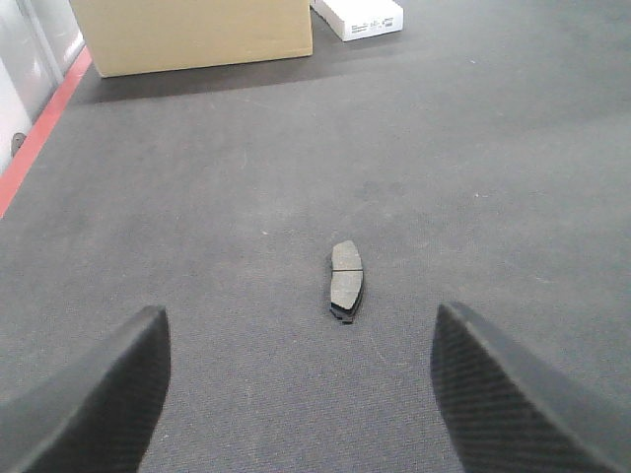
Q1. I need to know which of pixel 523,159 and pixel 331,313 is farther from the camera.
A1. pixel 523,159

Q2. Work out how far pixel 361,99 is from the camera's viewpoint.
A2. approx. 85.8 cm

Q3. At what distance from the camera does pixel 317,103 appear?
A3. approx. 85.9 cm

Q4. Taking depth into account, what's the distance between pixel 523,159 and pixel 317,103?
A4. approx. 35.3 cm

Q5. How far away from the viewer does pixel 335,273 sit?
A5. approx. 52.6 cm

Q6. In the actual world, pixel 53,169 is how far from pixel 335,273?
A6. approx. 50.5 cm

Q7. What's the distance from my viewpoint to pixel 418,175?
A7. approx. 67.0 cm

